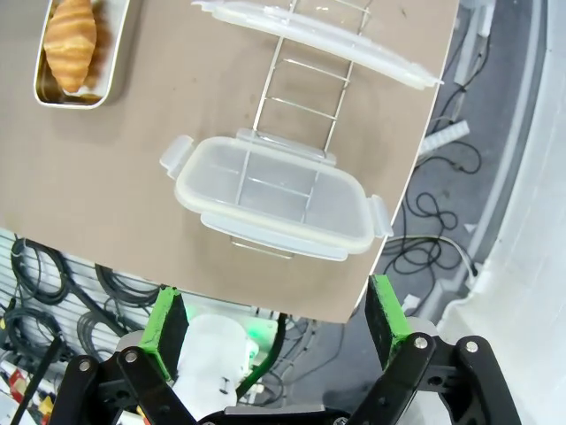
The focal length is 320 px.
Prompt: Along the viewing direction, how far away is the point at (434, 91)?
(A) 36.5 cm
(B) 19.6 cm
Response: A

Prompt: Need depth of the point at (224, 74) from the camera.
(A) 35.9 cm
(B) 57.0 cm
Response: A

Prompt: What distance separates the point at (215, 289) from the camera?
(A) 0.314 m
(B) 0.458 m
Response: B

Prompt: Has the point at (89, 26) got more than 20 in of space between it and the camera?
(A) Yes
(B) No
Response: B

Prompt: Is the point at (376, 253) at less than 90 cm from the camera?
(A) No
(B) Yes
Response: B

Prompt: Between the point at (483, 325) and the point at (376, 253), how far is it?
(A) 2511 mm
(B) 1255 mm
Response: B

